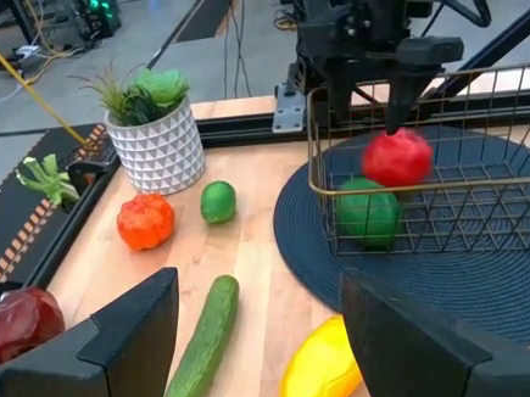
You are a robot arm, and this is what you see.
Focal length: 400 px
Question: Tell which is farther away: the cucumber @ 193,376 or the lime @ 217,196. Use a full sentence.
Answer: Of the cucumber @ 193,376 and the lime @ 217,196, the more distant from the viewpoint is the lime.

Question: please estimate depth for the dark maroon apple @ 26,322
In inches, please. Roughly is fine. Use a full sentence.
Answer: From where the picture was taken, the dark maroon apple @ 26,322 is about 16 in away.

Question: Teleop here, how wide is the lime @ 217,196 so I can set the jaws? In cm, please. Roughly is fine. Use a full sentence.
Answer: A grasp on the lime @ 217,196 requires a jaw opening of about 5 cm.

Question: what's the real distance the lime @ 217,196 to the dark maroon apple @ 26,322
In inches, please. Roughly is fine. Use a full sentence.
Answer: The lime @ 217,196 and the dark maroon apple @ 26,322 sit about 11 in from each other.

